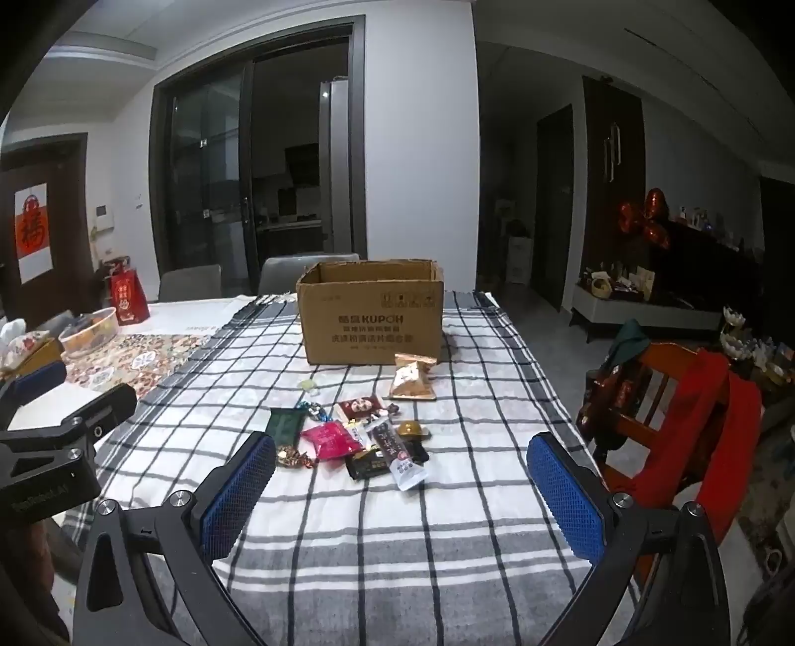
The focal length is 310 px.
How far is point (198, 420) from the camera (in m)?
0.373
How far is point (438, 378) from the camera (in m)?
0.479
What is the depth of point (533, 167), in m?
2.978
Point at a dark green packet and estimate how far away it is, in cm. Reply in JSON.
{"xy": [285, 422], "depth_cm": 37.0}
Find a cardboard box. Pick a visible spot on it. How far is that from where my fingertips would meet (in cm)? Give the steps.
Where the fingertips would meet: pixel (404, 426), depth ≈ 12.9 cm
Cardboard box: pixel (362, 312), depth ≈ 47.1 cm
Forward = object depth - fingertip depth = 47.1 - 12.9 = 34.2 cm
Right of the fingertips ≈ -6.2 cm
Down from the fingertips ≈ -8.2 cm
Total distance = √(forward² + right² + down²) = √(34.2² + (-6.2)² + (-8.2)²) = 35.7 cm
